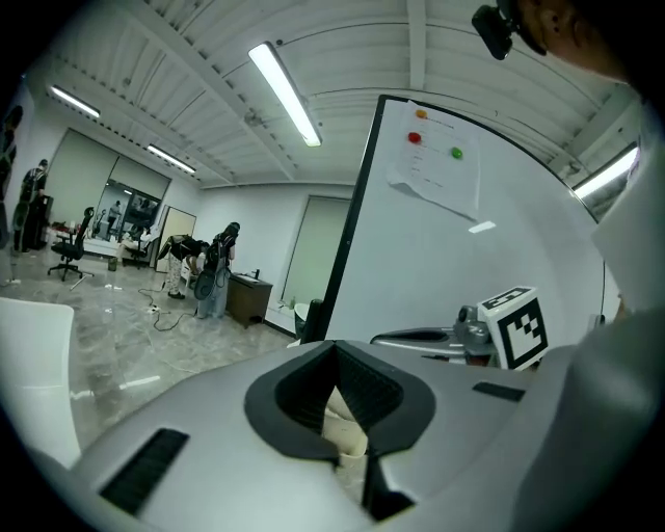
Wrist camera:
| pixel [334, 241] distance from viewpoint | 2.75 m |
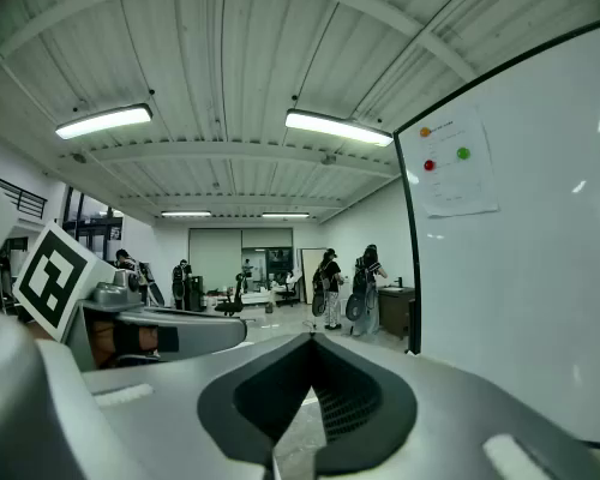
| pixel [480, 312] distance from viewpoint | 0.30 m |
